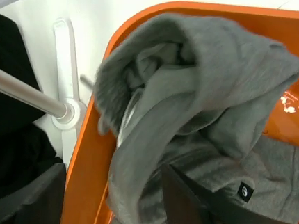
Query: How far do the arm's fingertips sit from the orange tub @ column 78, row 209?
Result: Looks like 18.7 centimeters.
